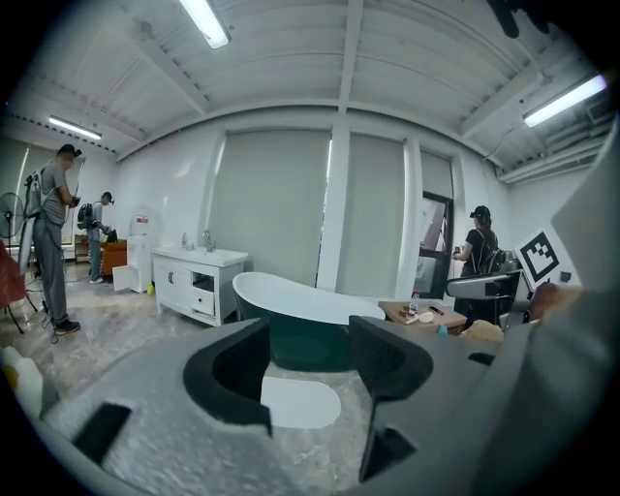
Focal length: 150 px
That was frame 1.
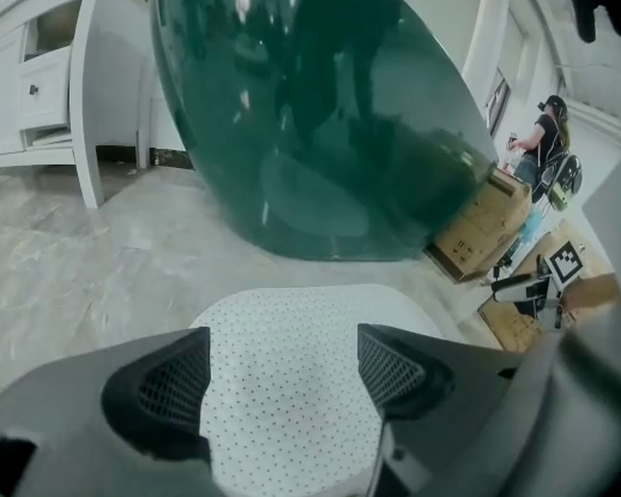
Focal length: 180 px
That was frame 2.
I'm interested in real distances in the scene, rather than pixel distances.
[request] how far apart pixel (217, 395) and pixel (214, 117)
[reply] My estimate is 0.43 meters.
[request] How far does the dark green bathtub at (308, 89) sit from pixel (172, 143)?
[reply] Somewhere around 0.84 meters.
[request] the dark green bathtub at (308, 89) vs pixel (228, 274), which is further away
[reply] Pixel (228, 274) is further away.
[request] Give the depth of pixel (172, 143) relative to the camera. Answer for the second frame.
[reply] Around 0.63 meters.
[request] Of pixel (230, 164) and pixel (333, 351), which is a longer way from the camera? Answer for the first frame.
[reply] I think pixel (230, 164).
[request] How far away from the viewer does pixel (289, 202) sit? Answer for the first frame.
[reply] Its depth is about 1.68 meters.
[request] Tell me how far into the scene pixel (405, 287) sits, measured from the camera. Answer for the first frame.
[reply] Depth: 1.47 meters.
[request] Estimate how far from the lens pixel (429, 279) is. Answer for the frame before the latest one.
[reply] 1.73 meters, roughly.
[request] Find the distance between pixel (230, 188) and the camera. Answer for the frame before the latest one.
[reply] Around 1.73 meters.
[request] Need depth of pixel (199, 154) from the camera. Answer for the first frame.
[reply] Around 1.60 meters.
